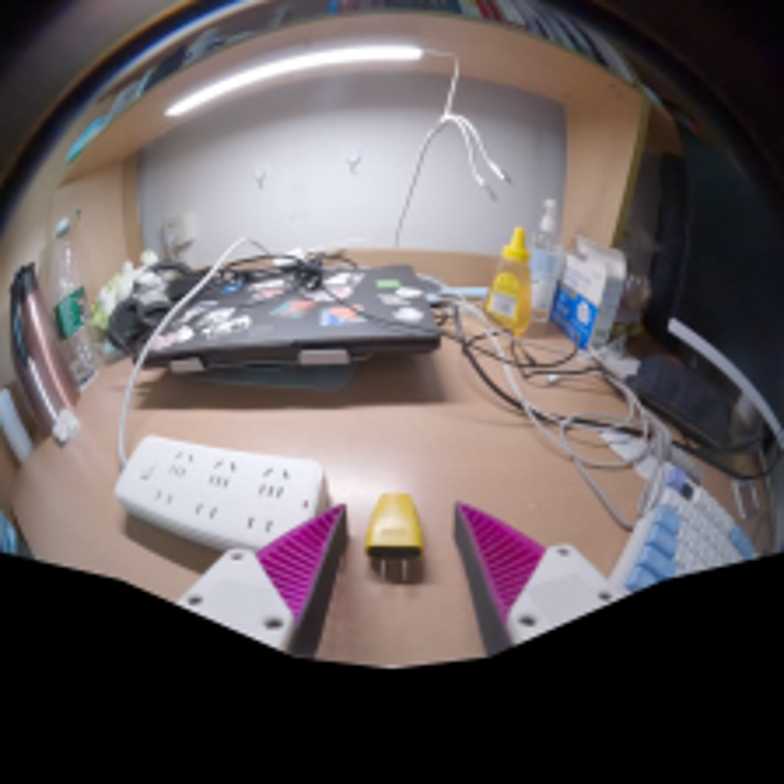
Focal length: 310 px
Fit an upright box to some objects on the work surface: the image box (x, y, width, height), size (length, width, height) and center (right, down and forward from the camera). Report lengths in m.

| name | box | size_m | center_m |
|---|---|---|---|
| yellow power plug | [364, 494, 60, 87] | [0.046, 0.030, 0.029] | [0.001, 0.087, 0.169] |

